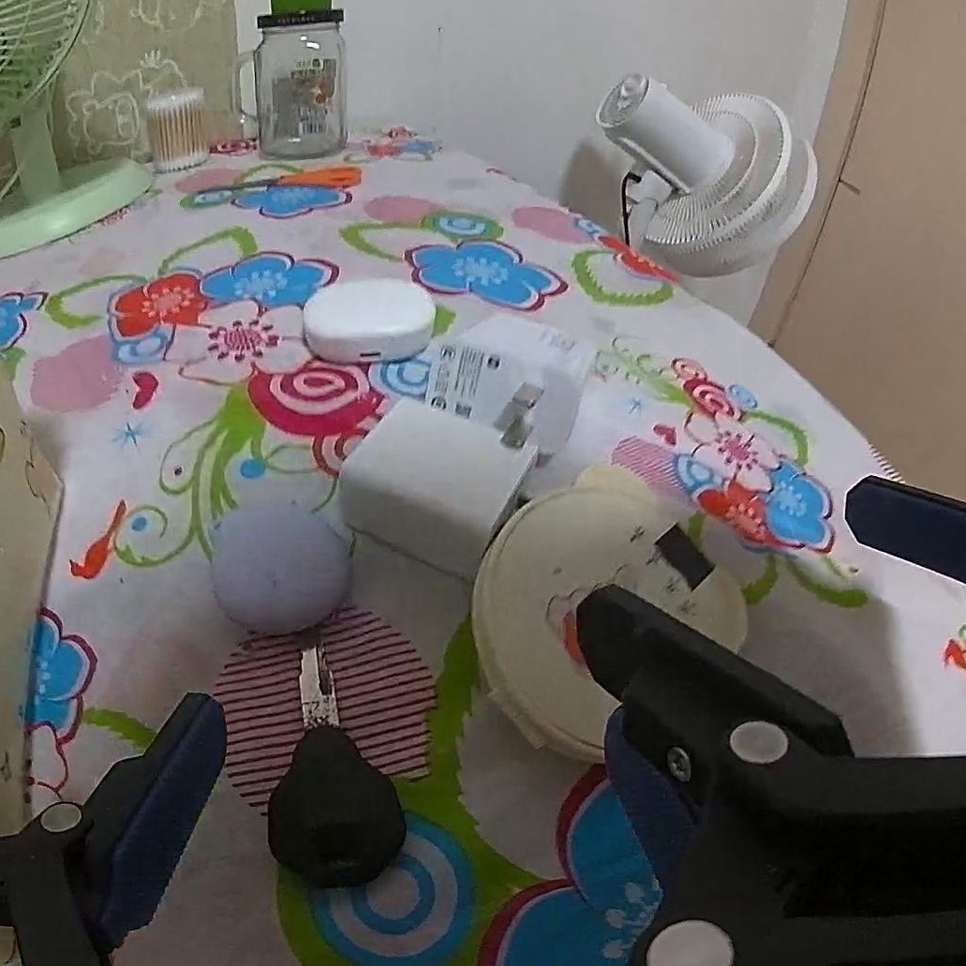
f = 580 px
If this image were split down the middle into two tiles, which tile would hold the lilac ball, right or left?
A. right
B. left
B
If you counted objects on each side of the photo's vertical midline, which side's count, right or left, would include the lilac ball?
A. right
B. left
B
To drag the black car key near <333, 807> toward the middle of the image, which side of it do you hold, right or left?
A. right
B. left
A
